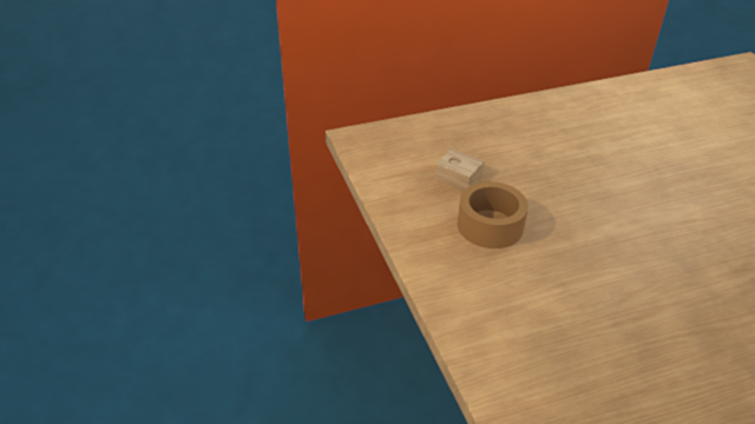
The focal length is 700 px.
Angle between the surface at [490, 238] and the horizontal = 90 deg
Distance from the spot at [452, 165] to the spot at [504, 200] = 11.1 cm
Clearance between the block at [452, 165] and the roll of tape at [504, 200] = 3.5 cm
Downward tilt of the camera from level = 41 deg
